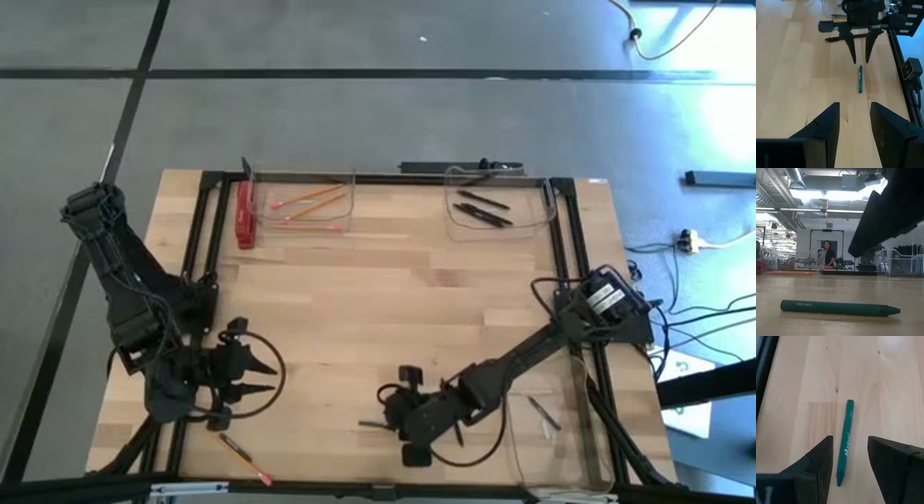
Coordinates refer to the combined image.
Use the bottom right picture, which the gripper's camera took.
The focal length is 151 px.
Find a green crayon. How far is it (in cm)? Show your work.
Pixel: (845, 441)
Endpoints: (838, 486), (851, 399)
Span in pixels = sqrt((851 - 838)^2 + (486 - 399)^2) = 88 px
Physical span ≈ 9.0 cm
Depth = focal length * physical span / span in pixels = 151 * 9.0 / 88 = 15.4 cm
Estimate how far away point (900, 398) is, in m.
0.166
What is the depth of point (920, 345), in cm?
18.9
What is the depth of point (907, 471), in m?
0.062
